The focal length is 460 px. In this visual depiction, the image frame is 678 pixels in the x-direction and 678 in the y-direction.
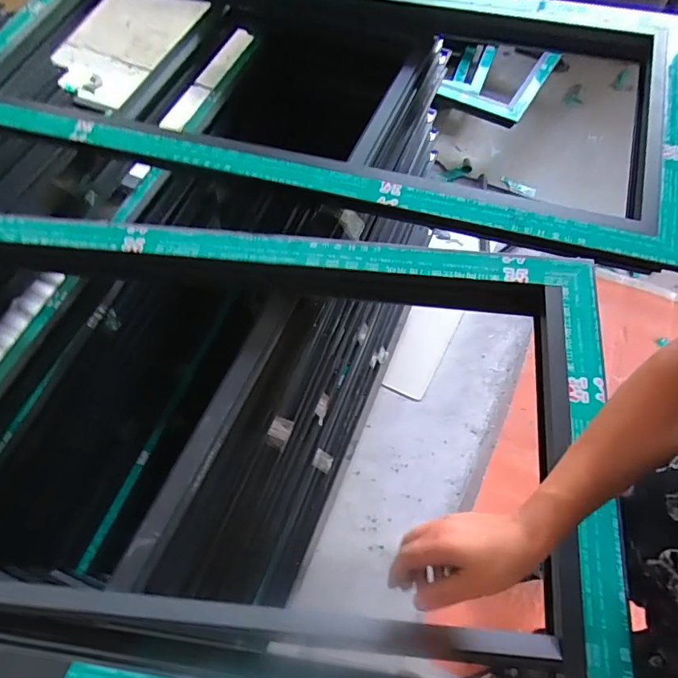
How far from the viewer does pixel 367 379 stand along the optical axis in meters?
1.365

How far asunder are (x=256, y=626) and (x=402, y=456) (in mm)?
951

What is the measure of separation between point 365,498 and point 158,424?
0.612 metres

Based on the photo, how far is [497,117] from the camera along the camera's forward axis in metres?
1.729

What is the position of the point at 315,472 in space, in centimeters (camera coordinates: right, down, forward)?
(-5.5, 33.0, 113.8)

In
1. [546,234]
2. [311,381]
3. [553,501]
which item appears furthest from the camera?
[311,381]

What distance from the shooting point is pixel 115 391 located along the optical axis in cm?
111.8

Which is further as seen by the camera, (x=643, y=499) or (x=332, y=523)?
(x=332, y=523)

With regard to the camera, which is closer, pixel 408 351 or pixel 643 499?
pixel 643 499

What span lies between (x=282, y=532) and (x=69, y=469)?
0.509m

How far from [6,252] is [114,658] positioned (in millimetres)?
597

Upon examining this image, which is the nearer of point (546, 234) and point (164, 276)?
point (546, 234)

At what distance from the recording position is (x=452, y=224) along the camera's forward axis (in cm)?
69.3

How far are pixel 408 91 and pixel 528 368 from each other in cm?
87.3

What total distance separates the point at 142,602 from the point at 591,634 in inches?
17.87

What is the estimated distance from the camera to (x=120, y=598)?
0.492 m

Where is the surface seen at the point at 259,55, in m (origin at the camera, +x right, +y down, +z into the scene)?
(-0.202, -0.731, 1.197)

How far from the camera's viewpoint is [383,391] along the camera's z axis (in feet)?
4.861

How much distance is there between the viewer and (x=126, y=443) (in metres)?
1.160

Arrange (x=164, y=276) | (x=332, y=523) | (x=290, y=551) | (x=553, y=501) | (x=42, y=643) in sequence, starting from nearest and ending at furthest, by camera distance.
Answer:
(x=553, y=501), (x=42, y=643), (x=164, y=276), (x=290, y=551), (x=332, y=523)

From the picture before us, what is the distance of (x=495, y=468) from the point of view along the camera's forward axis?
135.1 centimetres

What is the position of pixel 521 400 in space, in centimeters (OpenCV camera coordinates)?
(56.5, 19.0, 138.3)

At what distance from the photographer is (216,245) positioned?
2.248 feet
